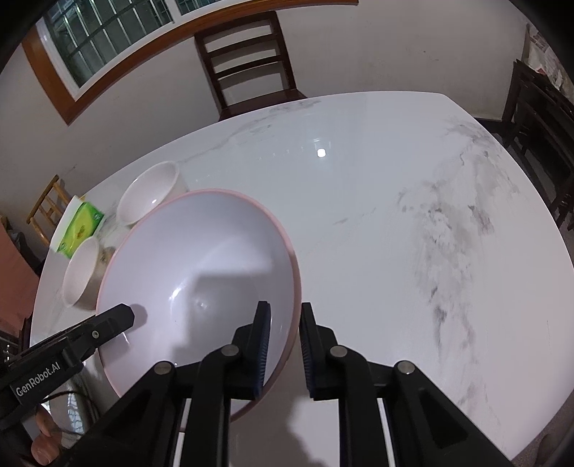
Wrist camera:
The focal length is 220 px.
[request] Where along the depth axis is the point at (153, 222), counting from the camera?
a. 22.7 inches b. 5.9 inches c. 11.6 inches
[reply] b
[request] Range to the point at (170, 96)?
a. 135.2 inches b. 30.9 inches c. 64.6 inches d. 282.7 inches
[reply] b
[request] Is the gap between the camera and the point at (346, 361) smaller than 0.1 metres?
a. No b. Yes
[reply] b
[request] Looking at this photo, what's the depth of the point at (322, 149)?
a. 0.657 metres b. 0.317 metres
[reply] b
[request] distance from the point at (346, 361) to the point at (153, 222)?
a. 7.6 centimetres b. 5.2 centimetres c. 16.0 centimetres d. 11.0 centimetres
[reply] c
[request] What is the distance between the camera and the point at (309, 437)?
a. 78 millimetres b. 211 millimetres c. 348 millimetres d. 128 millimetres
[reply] d
